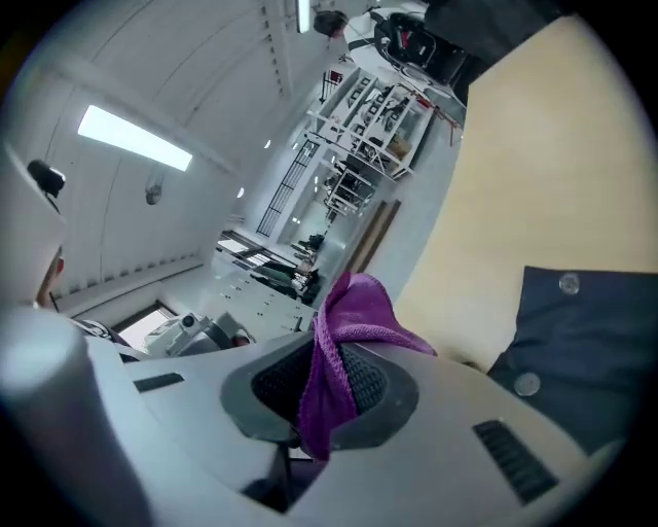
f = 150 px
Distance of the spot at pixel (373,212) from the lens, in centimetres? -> 268.5 cm
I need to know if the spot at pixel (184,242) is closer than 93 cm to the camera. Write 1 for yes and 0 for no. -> 0
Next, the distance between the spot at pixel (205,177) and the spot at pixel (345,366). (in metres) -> 2.947 m
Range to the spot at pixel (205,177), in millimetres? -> 1902 mm
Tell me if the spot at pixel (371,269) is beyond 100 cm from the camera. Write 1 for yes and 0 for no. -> 1
